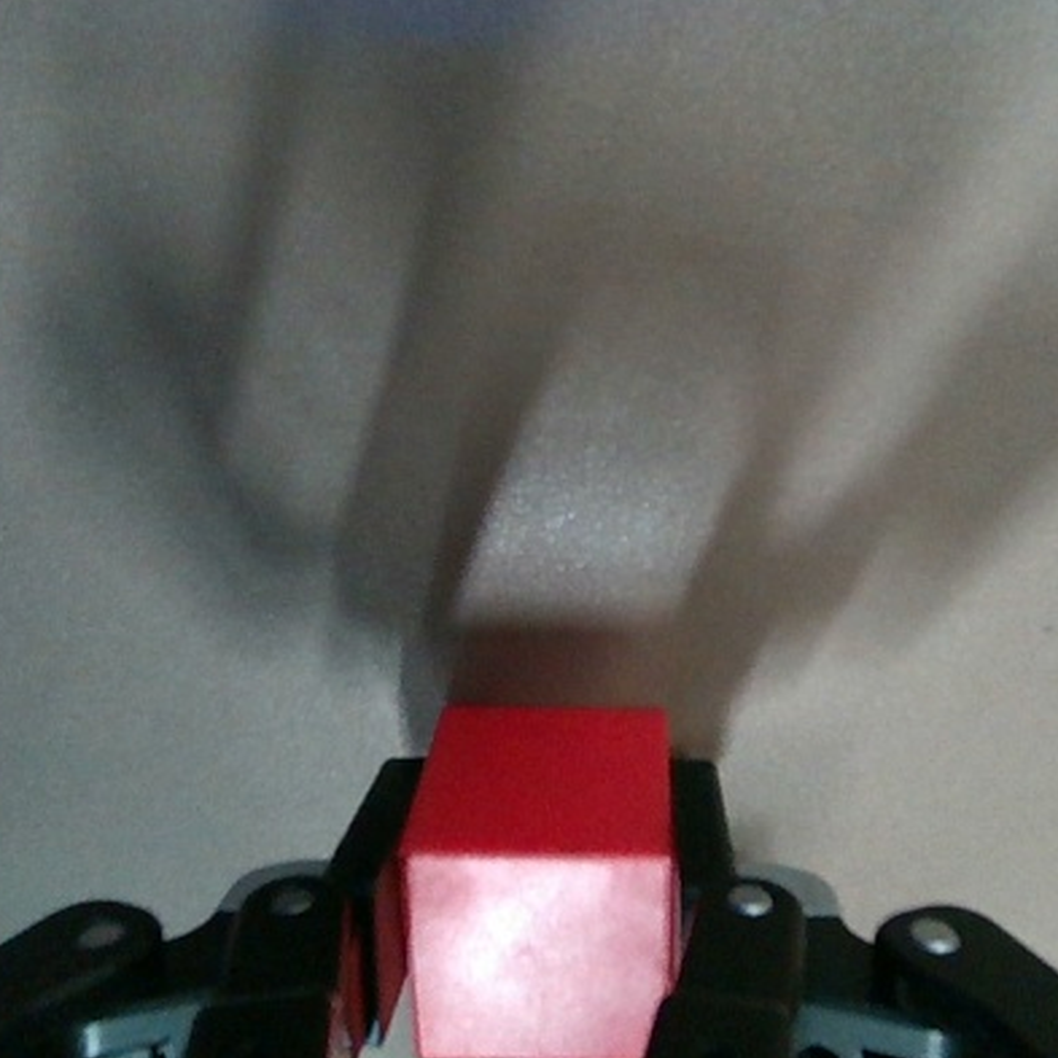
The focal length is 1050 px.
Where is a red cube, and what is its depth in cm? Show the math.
Pixel: (537, 838)
Opposite edges: (404, 883), (676, 888)
Apparent size = sqrt((676 - 404)**2 + (888 - 883)**2) = 272 px
Actual size ~ 3.3 cm
Depth = focal length * actual size / apparent size = 1050 * 3.3 / 272 = 12.7 cm
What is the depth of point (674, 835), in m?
0.136
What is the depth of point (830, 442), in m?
0.142
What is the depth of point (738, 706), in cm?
16.2
